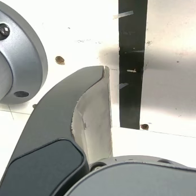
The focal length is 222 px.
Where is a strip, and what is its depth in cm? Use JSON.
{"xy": [132, 44], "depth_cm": 17.1}
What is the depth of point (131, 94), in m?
0.200
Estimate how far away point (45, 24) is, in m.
0.176
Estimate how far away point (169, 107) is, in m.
0.200
